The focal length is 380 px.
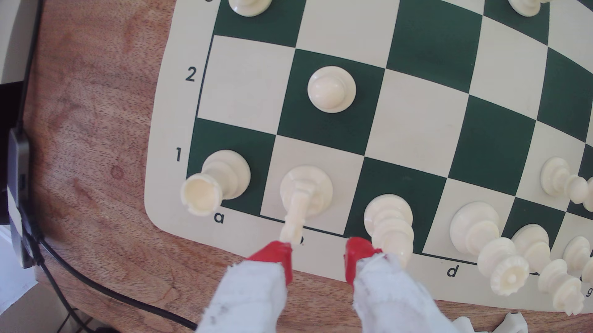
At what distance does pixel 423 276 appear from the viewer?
0.534 feet

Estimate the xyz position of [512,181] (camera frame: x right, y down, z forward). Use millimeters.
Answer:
(89, 3, 148)

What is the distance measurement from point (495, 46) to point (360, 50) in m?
0.06

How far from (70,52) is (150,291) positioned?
0.459ft

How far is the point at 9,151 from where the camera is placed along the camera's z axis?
16.2cm

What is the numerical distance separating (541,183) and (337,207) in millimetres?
96

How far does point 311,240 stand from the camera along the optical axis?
164 millimetres

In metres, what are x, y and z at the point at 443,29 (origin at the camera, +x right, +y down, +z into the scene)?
(0.053, -0.059, 0.136)

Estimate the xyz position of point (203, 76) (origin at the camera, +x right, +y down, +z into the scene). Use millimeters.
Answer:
(-45, -41, 151)

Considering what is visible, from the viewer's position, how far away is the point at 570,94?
13.5cm

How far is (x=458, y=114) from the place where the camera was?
0.472 ft

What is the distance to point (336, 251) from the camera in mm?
164

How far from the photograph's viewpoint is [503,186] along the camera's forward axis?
0.489ft

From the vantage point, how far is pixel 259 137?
155mm

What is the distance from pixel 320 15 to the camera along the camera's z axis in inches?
5.51

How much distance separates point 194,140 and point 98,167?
0.199 feet

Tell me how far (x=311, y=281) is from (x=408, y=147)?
0.07m

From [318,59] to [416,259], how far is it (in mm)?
96
